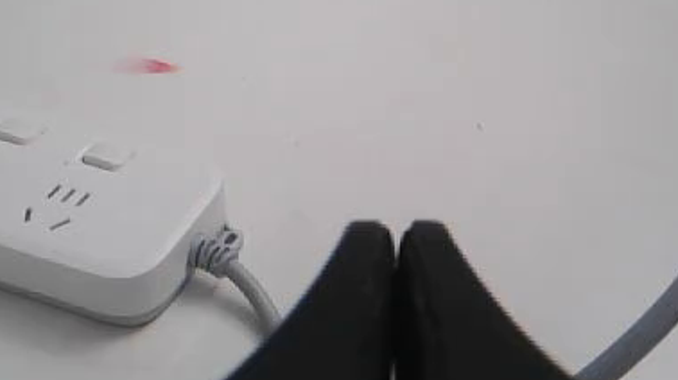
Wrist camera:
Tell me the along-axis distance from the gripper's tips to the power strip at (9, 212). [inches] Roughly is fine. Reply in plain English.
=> 8 inches ahead.
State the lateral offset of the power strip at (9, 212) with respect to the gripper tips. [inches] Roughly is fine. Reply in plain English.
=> Probably 5 inches to the left.
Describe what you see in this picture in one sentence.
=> A power strip with a cable lies on a pale surface to the left, with the dark fingers of my gripper at the bottom and part of a grey cable at the lower right.
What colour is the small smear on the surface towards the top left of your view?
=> The smear is red.
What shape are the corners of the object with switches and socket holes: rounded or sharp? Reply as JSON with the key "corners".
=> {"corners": "rounded"}
